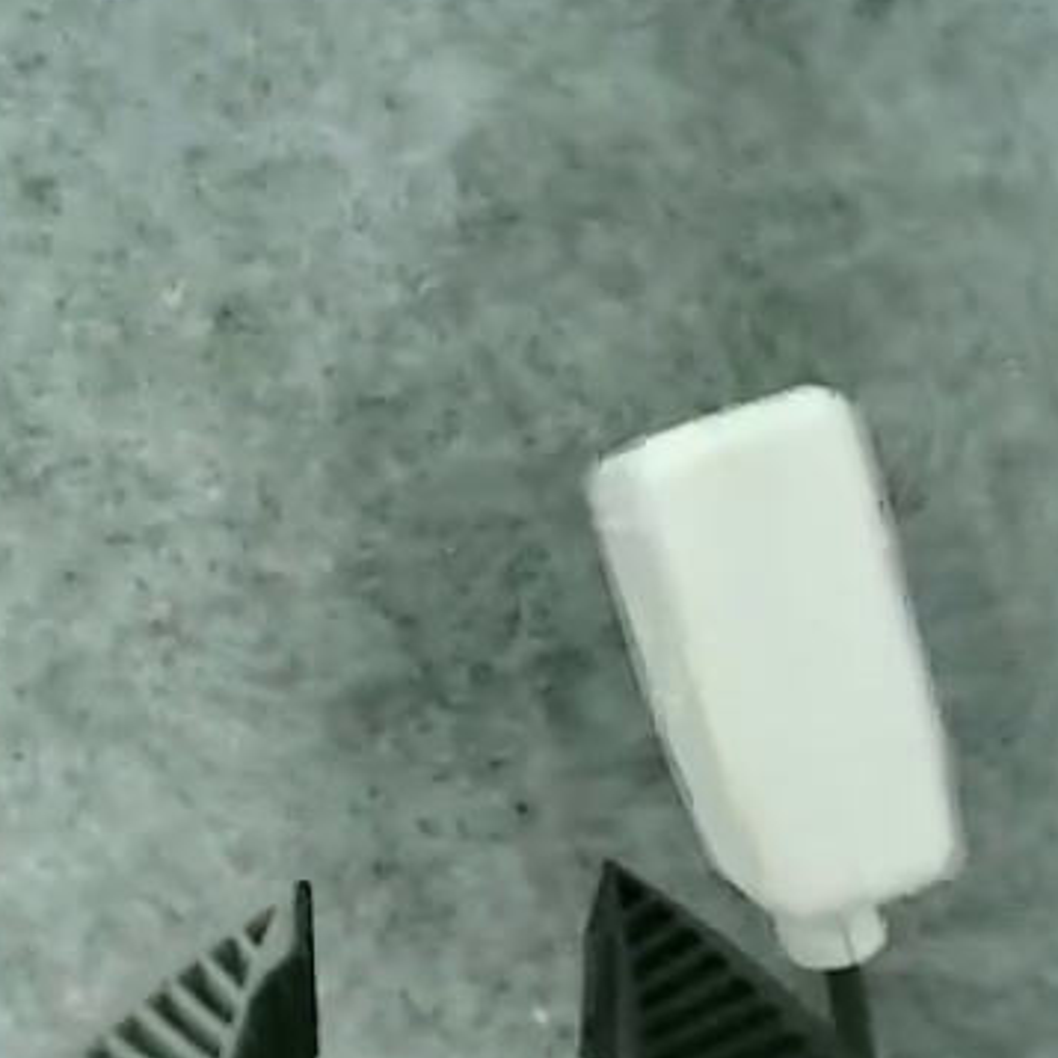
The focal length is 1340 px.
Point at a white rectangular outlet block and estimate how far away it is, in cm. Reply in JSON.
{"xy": [780, 662], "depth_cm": 11.7}
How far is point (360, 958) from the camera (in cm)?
14.1
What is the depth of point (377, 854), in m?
0.140
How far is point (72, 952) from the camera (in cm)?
13.8
